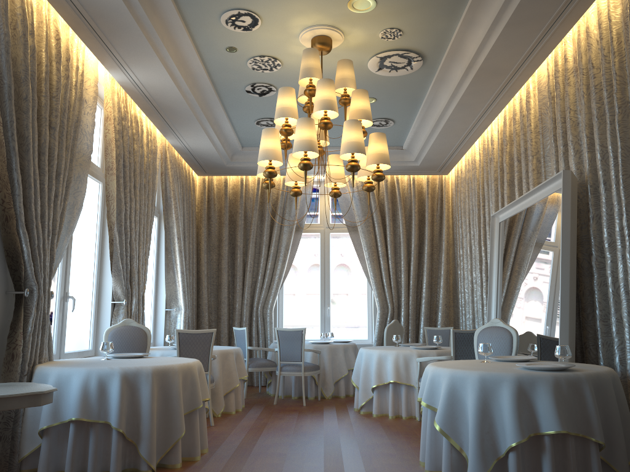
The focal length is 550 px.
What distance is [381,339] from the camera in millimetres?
10151

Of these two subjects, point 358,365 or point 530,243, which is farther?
point 358,365

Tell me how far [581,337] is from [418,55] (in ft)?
11.9

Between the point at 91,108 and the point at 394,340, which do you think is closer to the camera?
the point at 91,108

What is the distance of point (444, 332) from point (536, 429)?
17.2ft

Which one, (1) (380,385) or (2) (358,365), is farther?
(2) (358,365)

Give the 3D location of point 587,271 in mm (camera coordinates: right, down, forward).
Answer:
(2659, 345, 5328)

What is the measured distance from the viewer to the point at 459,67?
659cm

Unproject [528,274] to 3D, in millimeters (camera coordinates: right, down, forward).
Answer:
(2380, 429, 6092)

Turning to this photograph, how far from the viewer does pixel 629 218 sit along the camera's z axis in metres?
4.57

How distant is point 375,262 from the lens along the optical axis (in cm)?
1041

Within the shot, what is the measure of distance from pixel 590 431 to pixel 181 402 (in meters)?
3.14

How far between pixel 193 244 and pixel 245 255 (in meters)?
1.05

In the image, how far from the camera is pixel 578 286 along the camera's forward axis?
539 centimetres

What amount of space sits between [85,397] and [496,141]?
21.6 ft

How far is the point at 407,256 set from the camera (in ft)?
34.5

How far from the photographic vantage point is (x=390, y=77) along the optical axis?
7.05 metres

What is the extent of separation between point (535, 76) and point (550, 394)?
444cm

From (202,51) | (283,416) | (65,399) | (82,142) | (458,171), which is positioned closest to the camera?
(65,399)

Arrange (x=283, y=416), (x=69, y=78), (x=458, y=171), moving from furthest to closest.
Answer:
(x=458, y=171) → (x=283, y=416) → (x=69, y=78)

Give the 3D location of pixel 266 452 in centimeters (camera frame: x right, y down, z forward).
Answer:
(-45, 200, 505)

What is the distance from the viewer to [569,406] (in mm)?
3801

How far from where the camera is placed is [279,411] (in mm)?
7337
